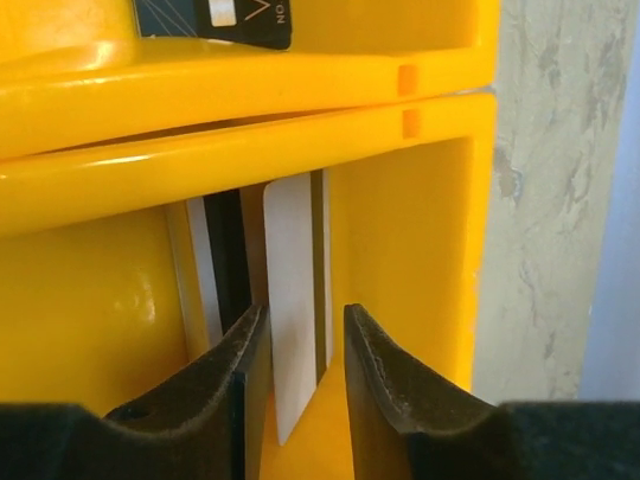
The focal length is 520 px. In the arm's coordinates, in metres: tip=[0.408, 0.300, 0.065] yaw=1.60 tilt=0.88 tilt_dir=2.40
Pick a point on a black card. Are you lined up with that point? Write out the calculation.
Black card: at (223, 2)
Where the gripper would land if lowered straight down: (285, 302)
Gap right in the picture ≈ 0.004 m
Gap up in the picture ≈ 0.088 m
Picture right, in the arm's axes = (cos(yaw), sin(yaw)) = (cos(1.60), sin(1.60)) = (-0.029, 1.000)
Picture up, in the arm's axes = (-sin(yaw), cos(yaw)) = (-1.000, -0.029)
Move = gap right × picture right + gap up × picture up = 0.004 × (-0.029, 1.000) + 0.088 × (-1.000, -0.029) = (-0.088, 0.001) m
Target = tip + move = (0.408, 0.300) + (-0.088, 0.001) = (0.320, 0.301) m
Distance to move = √((-0.088)² + 0.001²) = 0.088 m
Lined up (within 0.02 m)? 0.088 ≥ 0.02, so no
